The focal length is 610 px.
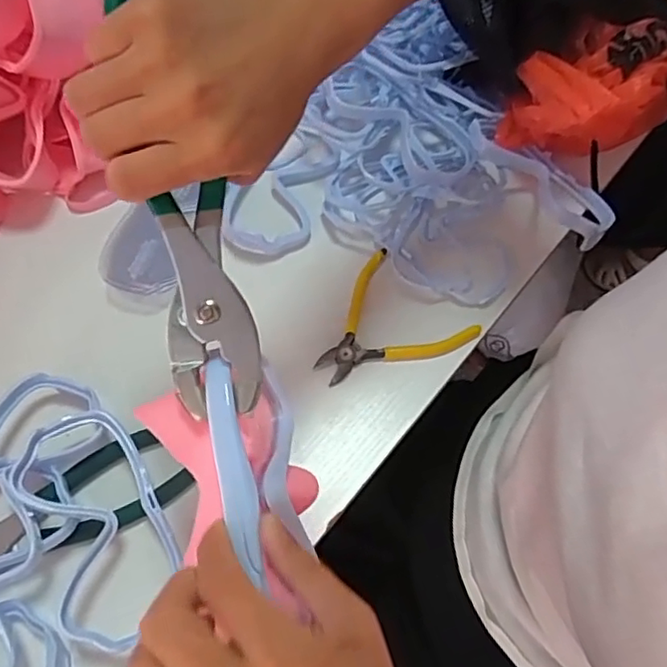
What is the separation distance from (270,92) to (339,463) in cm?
26.5

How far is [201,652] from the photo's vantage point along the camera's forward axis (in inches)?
8.55

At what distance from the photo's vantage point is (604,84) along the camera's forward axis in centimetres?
48.8

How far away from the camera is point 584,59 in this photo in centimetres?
50.7

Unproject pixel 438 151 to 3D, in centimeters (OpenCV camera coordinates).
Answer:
(10.0, -17.2, 58.2)

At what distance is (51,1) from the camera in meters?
0.470

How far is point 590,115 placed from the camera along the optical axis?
0.486 m

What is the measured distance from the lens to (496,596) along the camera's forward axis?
445mm

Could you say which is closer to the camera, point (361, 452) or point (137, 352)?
point (361, 452)

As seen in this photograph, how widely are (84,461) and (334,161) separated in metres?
0.324

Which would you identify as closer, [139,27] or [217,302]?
[139,27]

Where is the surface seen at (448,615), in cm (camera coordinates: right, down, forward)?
(11.1, 27.3, 59.0)

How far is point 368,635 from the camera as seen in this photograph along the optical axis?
0.249 metres

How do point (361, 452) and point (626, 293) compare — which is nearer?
point (626, 293)

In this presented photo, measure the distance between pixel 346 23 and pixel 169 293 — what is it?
0.273 m

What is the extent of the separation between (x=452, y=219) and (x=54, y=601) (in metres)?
0.413

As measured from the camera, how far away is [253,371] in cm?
28.3

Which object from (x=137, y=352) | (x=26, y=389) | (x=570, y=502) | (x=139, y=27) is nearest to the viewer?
(x=139, y=27)

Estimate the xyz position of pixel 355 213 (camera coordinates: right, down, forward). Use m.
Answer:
(0.018, -0.100, 0.515)

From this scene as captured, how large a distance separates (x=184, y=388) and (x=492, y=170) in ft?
1.228

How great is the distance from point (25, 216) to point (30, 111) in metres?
0.089

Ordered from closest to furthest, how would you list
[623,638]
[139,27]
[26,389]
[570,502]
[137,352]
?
[139,27]
[623,638]
[570,502]
[26,389]
[137,352]

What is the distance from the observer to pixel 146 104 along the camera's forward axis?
248 mm
